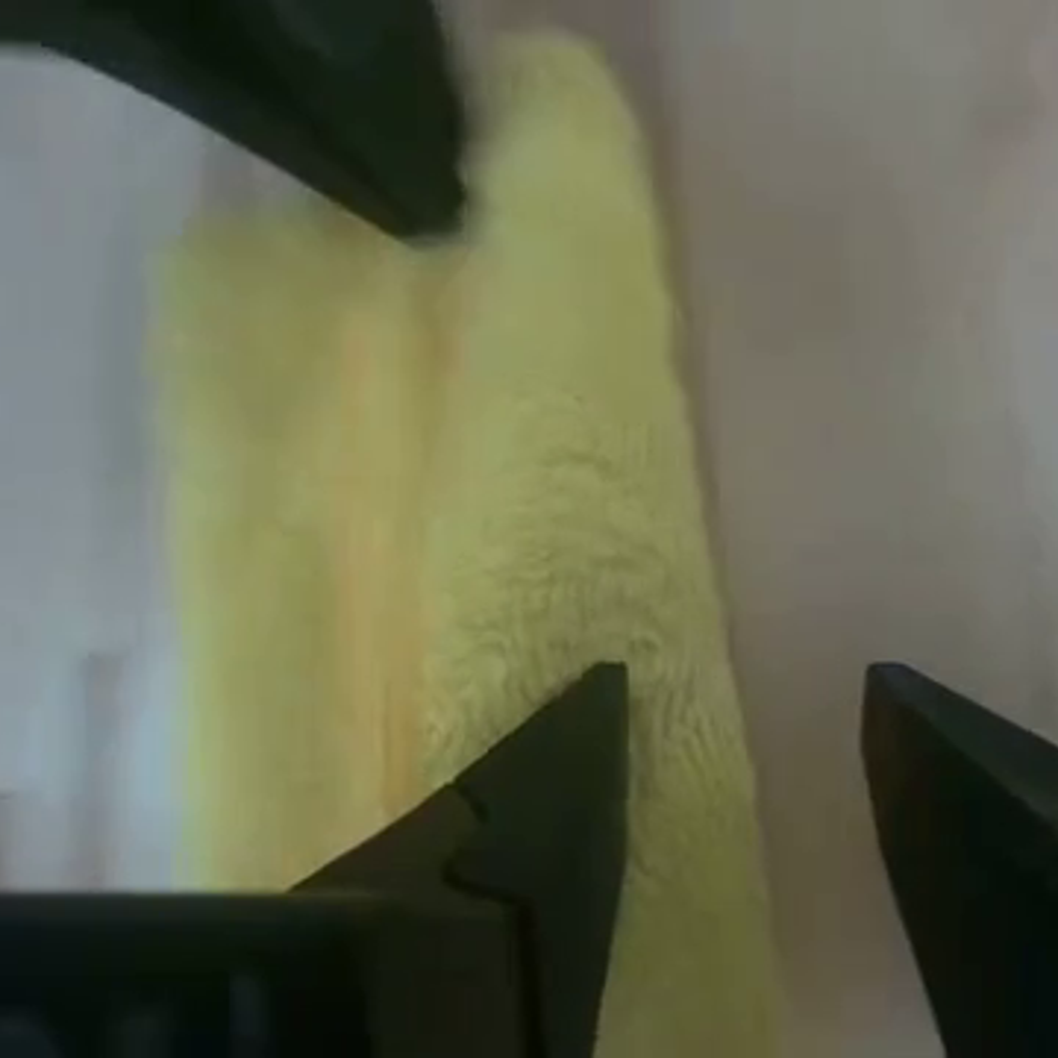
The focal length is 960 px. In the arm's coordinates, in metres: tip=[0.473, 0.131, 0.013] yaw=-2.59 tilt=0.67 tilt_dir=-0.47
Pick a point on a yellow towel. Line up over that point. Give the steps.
Yellow towel: pixel (512, 545)
Spot straight below the gripper: (790, 700)
Gap right in the image ≈ -0.033 m
Gap up in the image ≈ 0.020 m
Image right, in the arm's axes = (cos(yaw), sin(yaw)) = (cos(-2.59), sin(-2.59)) = (-0.852, -0.524)
Image up, in the arm's axes = (-sin(yaw), cos(yaw)) = (0.524, -0.852)
Move = gap right · image right + gap up · image up = -0.033 · (-0.852, -0.524) + 0.020 · (0.524, -0.852) = (0.039, 0.000) m
New position = tip + move = (0.473, 0.131) + (0.039, 0.000) = (0.512, 0.131) m
Distance to move = √(0.039² + 0.000²) = 0.039 m
Lined up before the move (within 0.02 m)? 0.039 ≥ 0.02, so no
